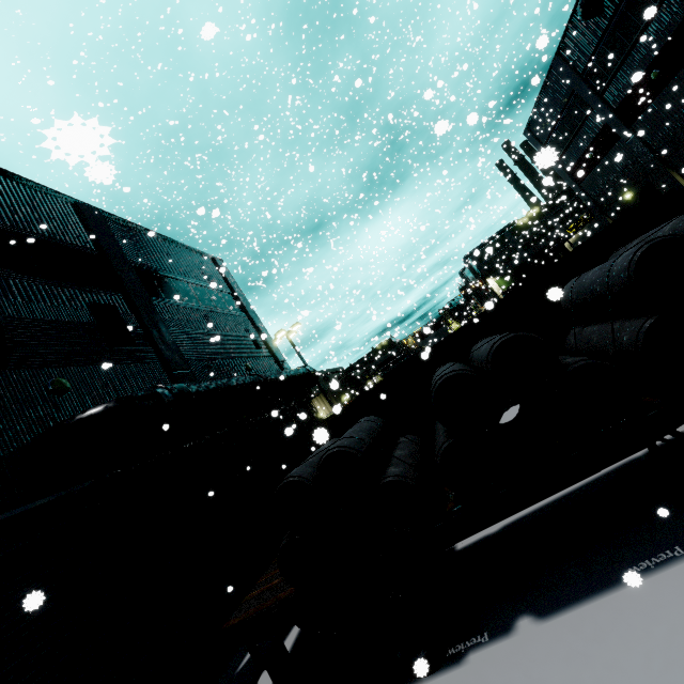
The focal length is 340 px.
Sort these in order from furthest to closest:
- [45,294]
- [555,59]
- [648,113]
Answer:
[555,59] > [648,113] > [45,294]

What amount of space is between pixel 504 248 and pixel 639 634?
253ft

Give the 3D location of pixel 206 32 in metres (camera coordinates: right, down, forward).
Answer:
(-1.31, -2.99, 3.31)

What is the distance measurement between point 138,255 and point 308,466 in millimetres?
12822

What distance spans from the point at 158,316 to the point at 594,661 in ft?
44.2

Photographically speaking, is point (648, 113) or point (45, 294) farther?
point (648, 113)

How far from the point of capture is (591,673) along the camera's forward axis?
338 centimetres

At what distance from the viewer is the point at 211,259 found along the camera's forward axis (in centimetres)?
2022

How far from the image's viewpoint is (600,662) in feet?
11.3

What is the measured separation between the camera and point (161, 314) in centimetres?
1300

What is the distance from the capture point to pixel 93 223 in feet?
41.1

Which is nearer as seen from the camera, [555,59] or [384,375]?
[384,375]

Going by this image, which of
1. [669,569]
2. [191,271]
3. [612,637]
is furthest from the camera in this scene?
[191,271]

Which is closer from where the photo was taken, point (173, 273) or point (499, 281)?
point (173, 273)

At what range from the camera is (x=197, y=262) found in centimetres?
1841

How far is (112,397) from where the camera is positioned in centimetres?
905

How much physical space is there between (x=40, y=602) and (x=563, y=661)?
16.0 ft

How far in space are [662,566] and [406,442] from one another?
3590 millimetres

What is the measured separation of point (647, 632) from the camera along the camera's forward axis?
3424mm

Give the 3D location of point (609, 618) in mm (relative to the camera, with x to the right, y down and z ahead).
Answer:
(2954, 3048, 3773)

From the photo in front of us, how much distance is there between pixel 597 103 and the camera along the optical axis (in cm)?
2242

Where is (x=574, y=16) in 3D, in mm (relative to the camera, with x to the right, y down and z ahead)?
(13817, -19343, 20328)

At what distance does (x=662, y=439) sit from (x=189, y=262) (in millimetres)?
18657
